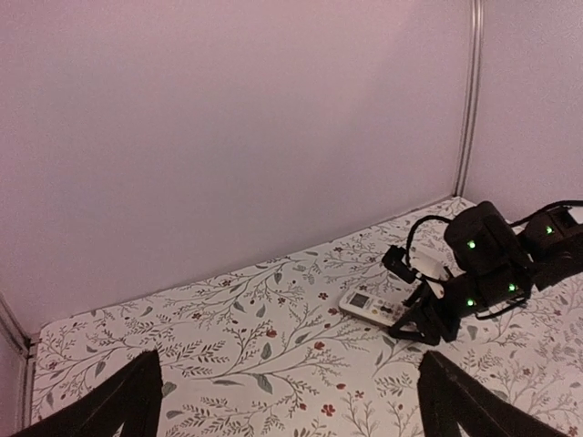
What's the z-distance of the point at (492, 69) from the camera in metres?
0.691 meters.
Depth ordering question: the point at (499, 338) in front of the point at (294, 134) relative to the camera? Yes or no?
Yes.
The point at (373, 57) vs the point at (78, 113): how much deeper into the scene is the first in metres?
0.207 meters.
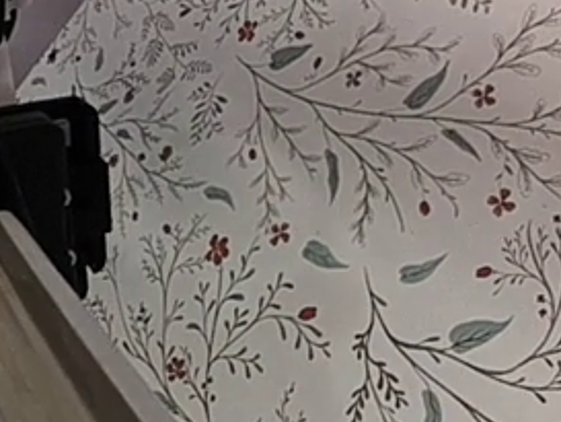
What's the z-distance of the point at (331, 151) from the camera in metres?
0.409 meters.
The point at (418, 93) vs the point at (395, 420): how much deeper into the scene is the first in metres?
0.062 meters.
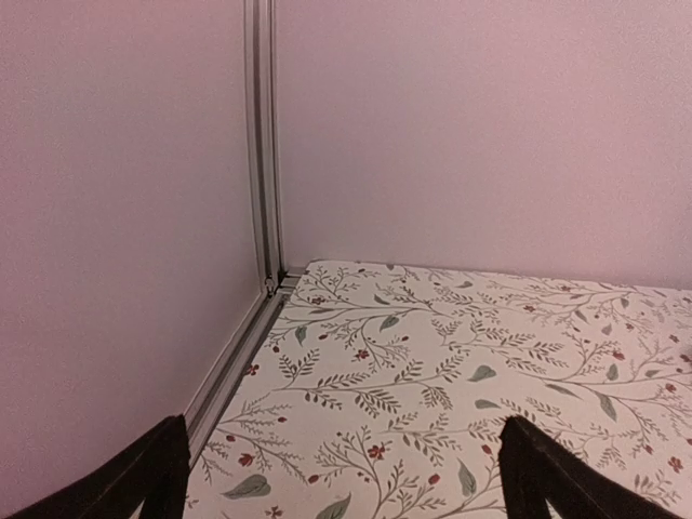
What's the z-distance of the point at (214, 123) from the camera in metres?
0.359 meters.
